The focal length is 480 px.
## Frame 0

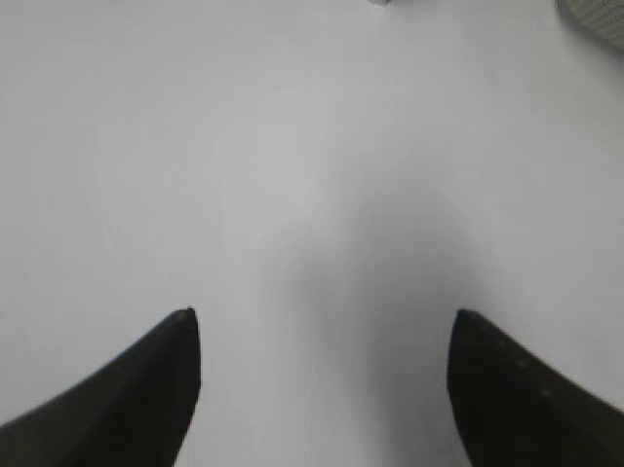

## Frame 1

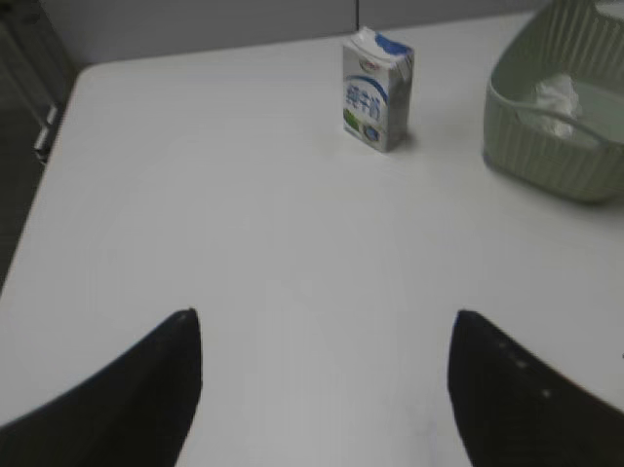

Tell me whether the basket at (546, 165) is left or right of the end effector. right
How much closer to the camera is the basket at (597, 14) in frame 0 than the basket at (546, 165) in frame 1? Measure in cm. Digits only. 17.5
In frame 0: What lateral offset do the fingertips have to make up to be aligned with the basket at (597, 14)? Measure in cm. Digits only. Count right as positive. 15.3
